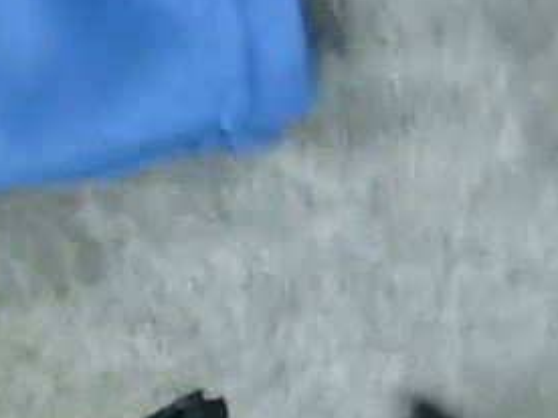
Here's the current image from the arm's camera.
(1) What's the camera depth reading for the surface at column 182, row 95?
Solution: Around 7.2 inches.
(2) What distance separates the surface at column 368, row 271 from the camera?
Solution: Around 7.6 inches.
(3) How far from the surface at column 182, row 289 is the surface at column 239, row 154?
Solution: Around 1.3 inches.
(4) In this picture, how far from the camera is the surface at column 239, row 154?
Solution: Around 7.5 inches.
(5) Based on this photo, what's the distance between the surface at column 182, row 95 and the surface at column 156, row 204?
Solution: Around 1.0 inches.
